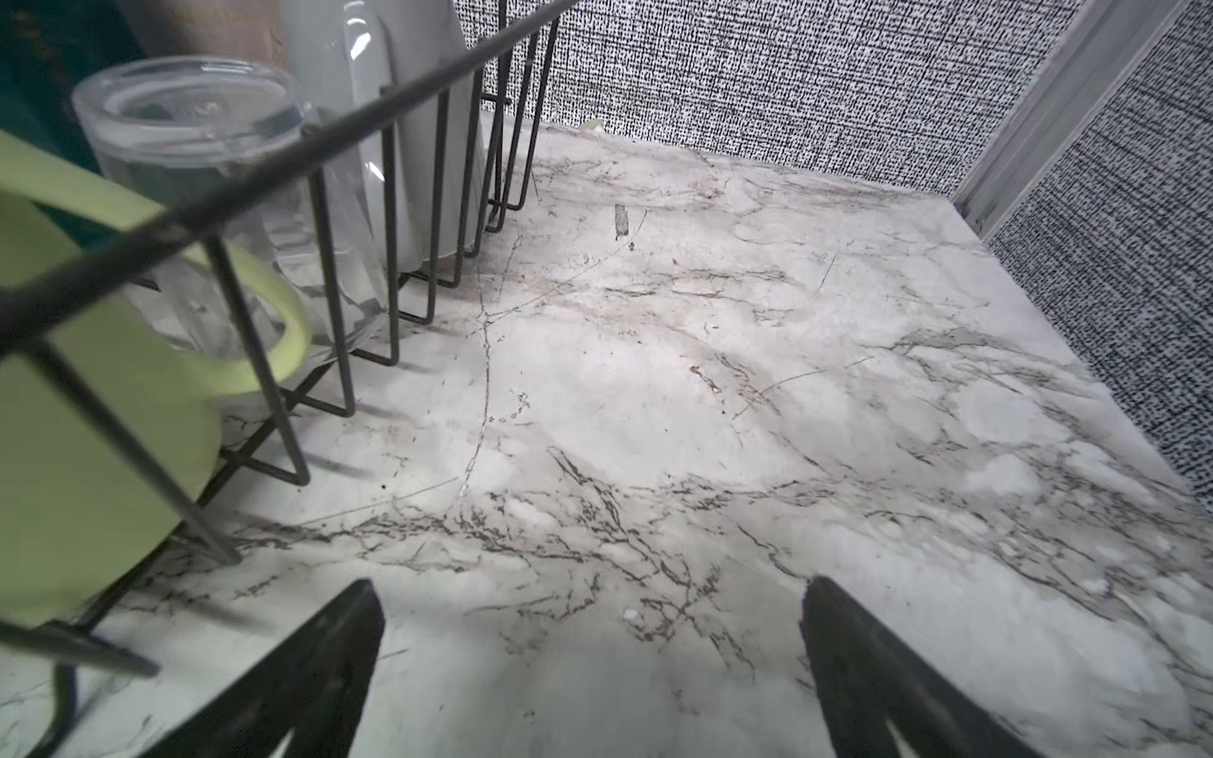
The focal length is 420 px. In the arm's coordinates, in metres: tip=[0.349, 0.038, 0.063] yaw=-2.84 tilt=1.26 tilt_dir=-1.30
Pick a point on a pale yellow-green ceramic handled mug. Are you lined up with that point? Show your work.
Pale yellow-green ceramic handled mug: pixel (86, 517)
Spot straight below the gripper: (568, 666)
Error right in the image ~ -0.120 m
Error up in the image ~ 0.016 m
Image right, in the arm's axes = (cos(yaw), sin(yaw)) = (cos(-2.84), sin(-2.84)) = (-0.955, -0.297)
Image up, in the arm's axes = (-sin(yaw), cos(yaw)) = (0.297, -0.955)
Move = error right * image right + error up * image up = -0.120 * (-0.955, -0.297) + 0.016 * (0.297, -0.955) = (0.119, 0.020) m
New position = tip + move = (0.349, 0.038) + (0.119, 0.020) = (0.468, 0.058) m
Length of the move = sqrt(0.119**2 + 0.020**2) = 0.121 m
Lined up (within 0.02 m)? 0.121 >= 0.02, so no
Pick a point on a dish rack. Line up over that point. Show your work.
Dish rack: pixel (196, 216)
Spot straight below the gripper: (568, 666)
Error right in the image ~ -0.064 m
Error up in the image ~ 0.026 m
Image right, in the arm's axes = (cos(yaw), sin(yaw)) = (cos(-2.84), sin(-2.84)) = (-0.955, -0.297)
Image up, in the arm's axes = (-sin(yaw), cos(yaw)) = (0.297, -0.955)
Move = error right * image right + error up * image up = -0.064 * (-0.955, -0.297) + 0.026 * (0.297, -0.955) = (0.069, -0.006) m
New position = tip + move = (0.349, 0.038) + (0.069, -0.006) = (0.418, 0.032) m
Length of the move = sqrt(0.069**2 + (-0.006)**2) = 0.069 m
Lined up before moving (within 0.02 m)? 0.069 >= 0.02, so no
